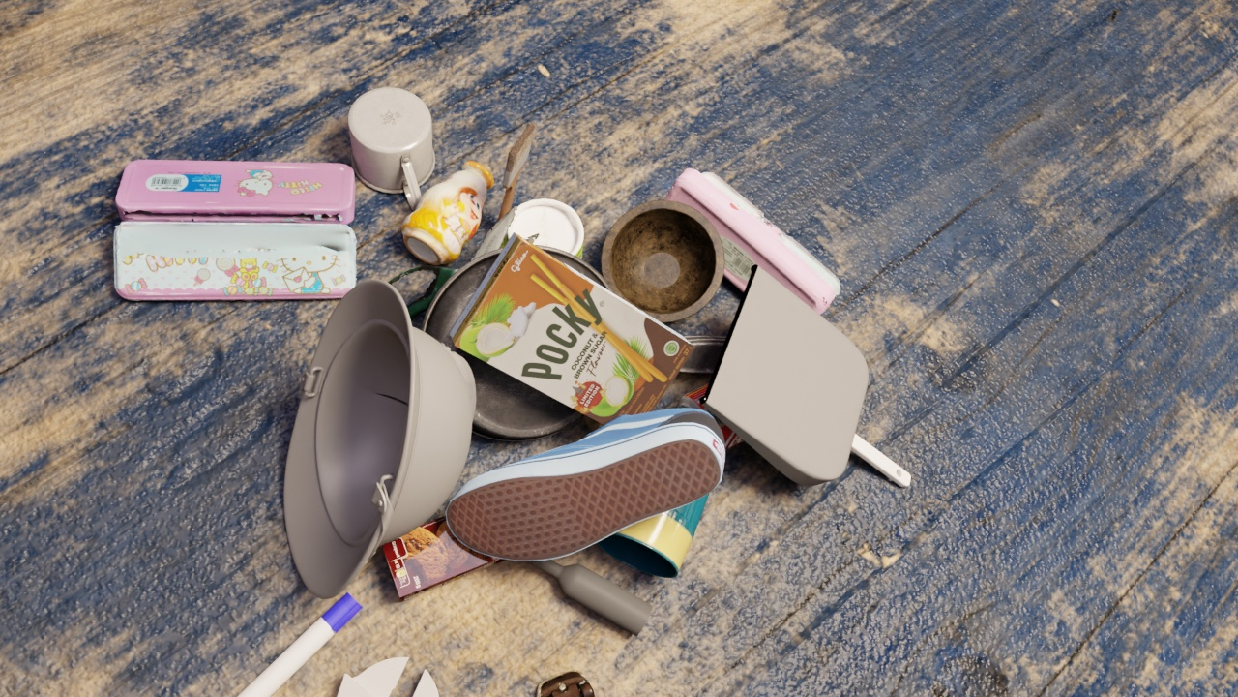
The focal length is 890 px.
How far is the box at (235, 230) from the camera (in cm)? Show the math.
Edges: (112, 235), (355, 235)
Physical size ≈ 23.1 cm
Apparent size = 355 - 112 = 243 px
Distance from the camera = focal length * physical size / apparent size = 890 * 23.1 / 243 = 84.6 cm
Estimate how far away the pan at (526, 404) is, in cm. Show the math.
Edges: (431, 336), (713, 337)
Physical size ≈ 26.3 cm
Apparent size = sqrt((713 - 431)^2 + (337 - 336)^2) = 282 px
Distance from the camera = focal length * physical size / apparent size = 890 * 26.3 / 282 = 83.0 cm
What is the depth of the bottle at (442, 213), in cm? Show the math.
Edges: (483, 165), (417, 258)
Physical size ≈ 11.3 cm
Apparent size = sqrt((483 - 417)^2 + (258 - 165)^2) = 114 px
Distance from the camera = focal length * physical size / apparent size = 890 * 11.3 / 114 = 88.2 cm
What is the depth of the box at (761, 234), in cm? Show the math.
Edges: (674, 183), (824, 311)
Physical size ≈ 20.6 cm
Apparent size = sqrt((824 - 674)^2 + (311 - 183)^2) = 197 px
Distance from the camera = focal length * physical size / apparent size = 890 * 20.6 / 197 = 93.1 cm
